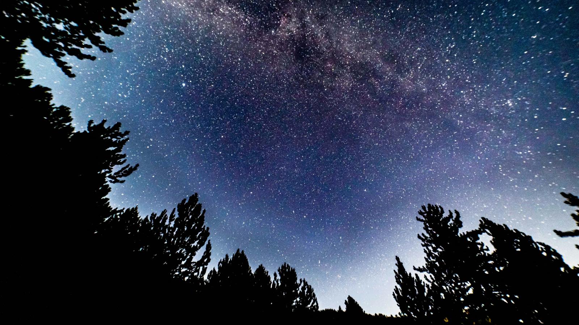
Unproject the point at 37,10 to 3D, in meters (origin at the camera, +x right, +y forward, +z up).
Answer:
(-4.78, 3.34, 2.88)

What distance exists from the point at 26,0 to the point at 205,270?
37.4 ft

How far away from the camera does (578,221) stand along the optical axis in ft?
11.3

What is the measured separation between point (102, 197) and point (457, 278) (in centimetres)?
1587

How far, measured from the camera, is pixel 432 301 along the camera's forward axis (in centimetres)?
1014

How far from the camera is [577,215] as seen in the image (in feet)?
11.3

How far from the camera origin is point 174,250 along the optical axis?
369 inches

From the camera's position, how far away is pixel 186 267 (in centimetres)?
943

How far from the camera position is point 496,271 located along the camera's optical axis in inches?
319

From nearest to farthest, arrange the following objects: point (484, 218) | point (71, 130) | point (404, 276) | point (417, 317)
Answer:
1. point (71, 130)
2. point (484, 218)
3. point (417, 317)
4. point (404, 276)

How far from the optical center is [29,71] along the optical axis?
483 centimetres

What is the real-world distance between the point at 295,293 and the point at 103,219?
20.8 meters

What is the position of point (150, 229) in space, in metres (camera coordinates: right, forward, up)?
(-7.26, 9.20, -3.52)

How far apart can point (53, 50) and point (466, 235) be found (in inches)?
673

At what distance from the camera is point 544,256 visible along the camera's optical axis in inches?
259

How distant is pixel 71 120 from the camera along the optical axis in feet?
18.3

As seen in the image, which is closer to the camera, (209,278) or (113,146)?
(113,146)

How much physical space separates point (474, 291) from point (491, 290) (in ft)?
2.25

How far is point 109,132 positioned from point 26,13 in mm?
3093

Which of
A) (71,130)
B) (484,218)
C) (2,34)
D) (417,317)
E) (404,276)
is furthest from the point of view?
(404,276)

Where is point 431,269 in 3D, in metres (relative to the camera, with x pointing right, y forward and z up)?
(8.03, 9.95, -6.07)

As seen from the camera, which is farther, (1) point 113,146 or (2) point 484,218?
(2) point 484,218
